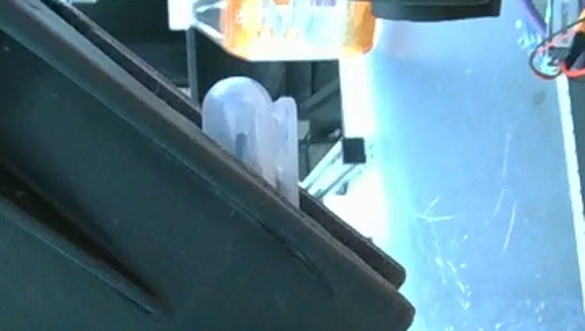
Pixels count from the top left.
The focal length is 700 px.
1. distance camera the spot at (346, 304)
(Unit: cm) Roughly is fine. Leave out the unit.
10
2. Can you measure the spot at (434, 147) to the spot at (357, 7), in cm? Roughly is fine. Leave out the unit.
18
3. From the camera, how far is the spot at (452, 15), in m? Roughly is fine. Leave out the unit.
0.29
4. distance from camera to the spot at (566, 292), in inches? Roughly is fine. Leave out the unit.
15
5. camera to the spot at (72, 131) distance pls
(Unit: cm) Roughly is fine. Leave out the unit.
10
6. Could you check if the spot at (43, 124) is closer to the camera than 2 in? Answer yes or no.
No.
